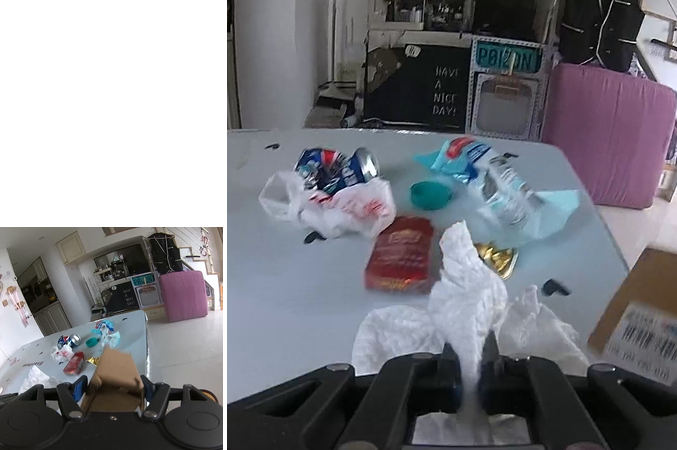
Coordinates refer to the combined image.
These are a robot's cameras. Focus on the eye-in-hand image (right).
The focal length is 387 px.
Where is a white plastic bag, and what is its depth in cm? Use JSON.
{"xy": [340, 209], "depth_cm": 34.5}
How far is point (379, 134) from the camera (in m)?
0.66
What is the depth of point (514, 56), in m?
1.88
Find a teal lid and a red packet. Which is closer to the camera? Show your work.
Teal lid: at (430, 195), depth ≈ 46.4 cm
Red packet: at (402, 254), depth ≈ 33.7 cm
Comparison: 33.7 < 46.4
Closer to the camera: red packet
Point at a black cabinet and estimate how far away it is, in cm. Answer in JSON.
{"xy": [416, 90], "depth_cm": 207.2}
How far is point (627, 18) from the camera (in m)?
1.67
